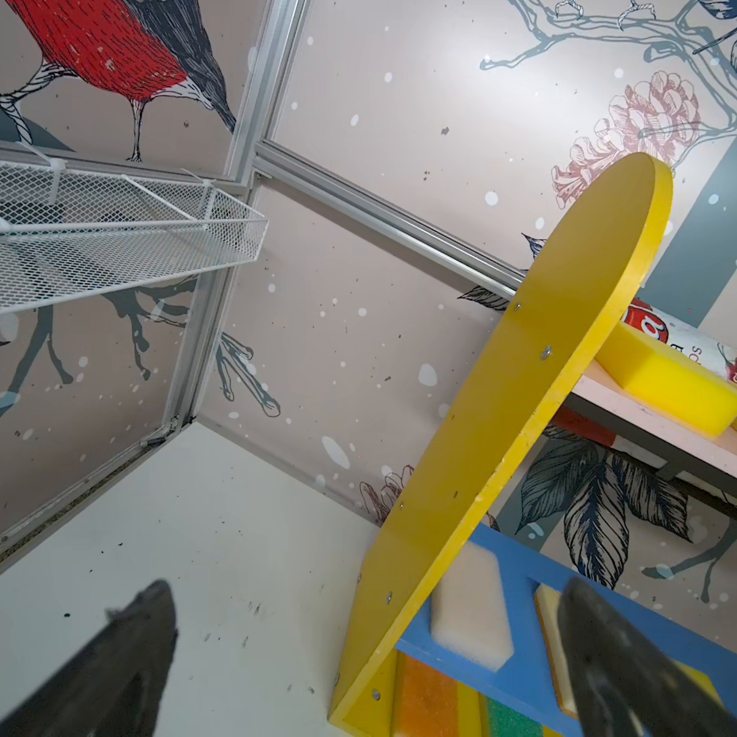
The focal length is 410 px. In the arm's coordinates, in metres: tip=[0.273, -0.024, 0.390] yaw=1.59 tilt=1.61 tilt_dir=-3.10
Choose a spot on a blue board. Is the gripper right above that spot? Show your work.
Blue board: pixel (520, 684)
Where the gripper would land: below the image
Offset right in the image ≈ 0.264 m
Offset up in the image ≈ 0.165 m
Image right, in the arm's axes = (cos(yaw), sin(yaw)) = (cos(1.59), sin(1.59)) = (-0.019, 1.000)
Image up, in the arm's axes = (-sin(yaw), cos(yaw)) = (-1.000, -0.019)
Move = offset right · image right + offset up · image up = 0.264 · (-0.019, 1.000) + 0.165 · (-1.000, -0.019) = (-0.170, 0.261) m
Goal = tip + move = (0.273, -0.024) + (-0.170, 0.261) = (0.103, 0.237) m
Length of the move = √((-0.170)² + 0.261²) = 0.311 m
Lined up (within 0.02 m)? 0.311 ≥ 0.02, so no
